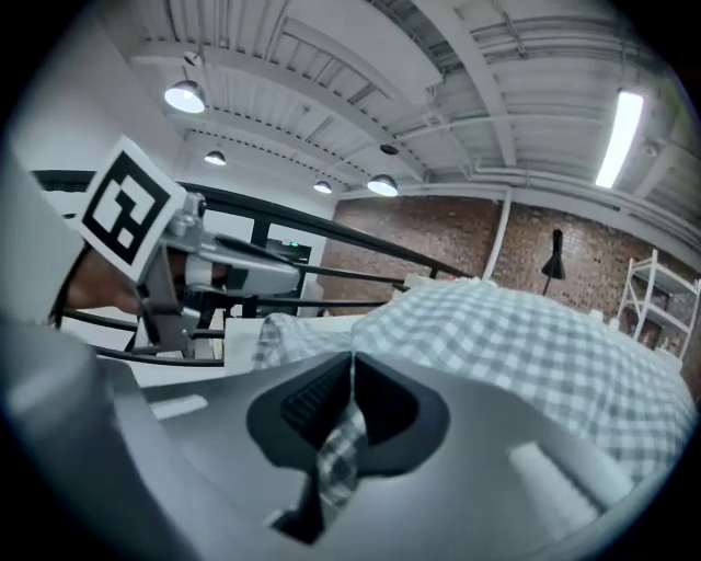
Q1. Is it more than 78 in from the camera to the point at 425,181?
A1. Yes

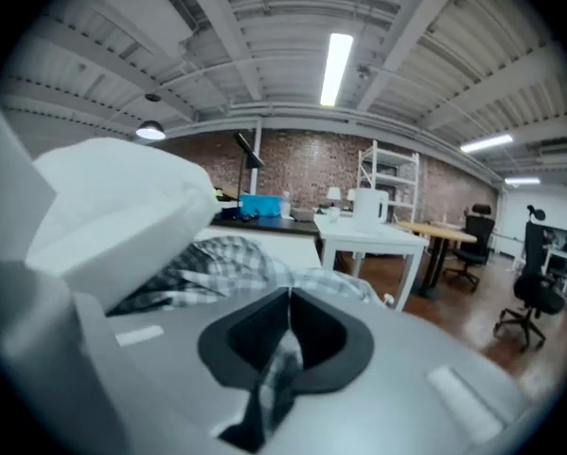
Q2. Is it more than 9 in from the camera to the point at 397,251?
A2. Yes

